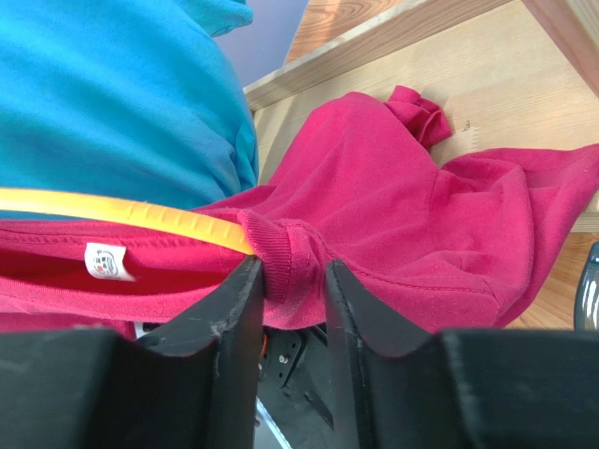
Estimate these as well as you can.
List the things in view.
Red garment, blue cloth, yellow strip, wooden surfaces, black gripper

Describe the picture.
A black gripper holds a red garment by its collar, with a yellow strip and blue cloth on the left and wooden surfaces behind.

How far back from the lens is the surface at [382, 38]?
approx. 46.0 cm

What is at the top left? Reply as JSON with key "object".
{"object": "blue cloth"}

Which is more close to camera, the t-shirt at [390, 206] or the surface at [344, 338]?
the surface at [344, 338]

